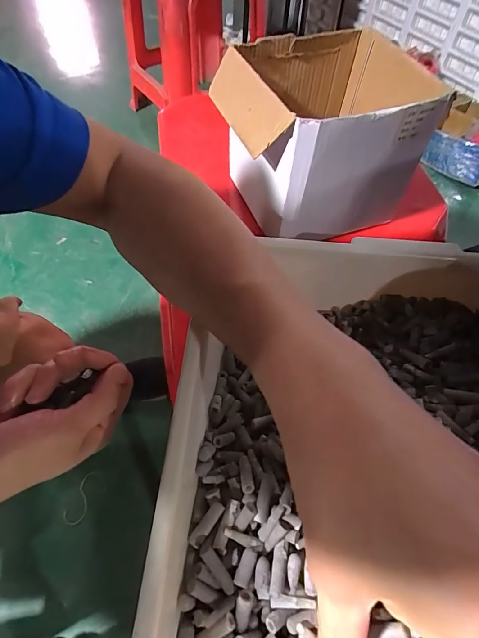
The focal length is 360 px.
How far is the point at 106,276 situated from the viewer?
0.92 metres

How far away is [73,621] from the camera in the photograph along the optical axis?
0.55 metres

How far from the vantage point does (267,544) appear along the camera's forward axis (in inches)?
6.91

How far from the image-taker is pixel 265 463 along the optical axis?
0.20 meters

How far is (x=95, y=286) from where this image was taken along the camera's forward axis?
0.91 m

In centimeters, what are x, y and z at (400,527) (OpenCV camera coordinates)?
(4.7, 6.1, 10.5)

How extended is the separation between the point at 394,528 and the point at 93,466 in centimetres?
70.5

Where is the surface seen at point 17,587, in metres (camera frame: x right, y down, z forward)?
(-0.351, 0.426, 0.569)

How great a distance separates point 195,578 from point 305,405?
0.333 ft

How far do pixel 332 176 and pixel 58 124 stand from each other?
0.610 feet

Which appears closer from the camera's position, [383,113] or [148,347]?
[383,113]

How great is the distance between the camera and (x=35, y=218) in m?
1.00

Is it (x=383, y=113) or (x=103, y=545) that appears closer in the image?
(x=383, y=113)

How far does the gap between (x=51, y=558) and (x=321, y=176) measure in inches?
27.11

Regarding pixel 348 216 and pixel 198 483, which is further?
pixel 348 216

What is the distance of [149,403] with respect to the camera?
73.8 cm

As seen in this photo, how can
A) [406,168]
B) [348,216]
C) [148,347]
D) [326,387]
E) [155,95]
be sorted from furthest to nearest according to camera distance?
[155,95], [148,347], [348,216], [406,168], [326,387]

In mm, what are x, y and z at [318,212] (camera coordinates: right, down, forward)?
(66, -89, 301)

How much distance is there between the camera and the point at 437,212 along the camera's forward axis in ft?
1.21

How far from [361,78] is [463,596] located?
0.38 m

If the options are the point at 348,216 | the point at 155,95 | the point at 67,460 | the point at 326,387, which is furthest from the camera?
the point at 155,95

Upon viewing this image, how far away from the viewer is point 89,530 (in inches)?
24.08

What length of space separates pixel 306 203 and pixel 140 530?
1.960 ft
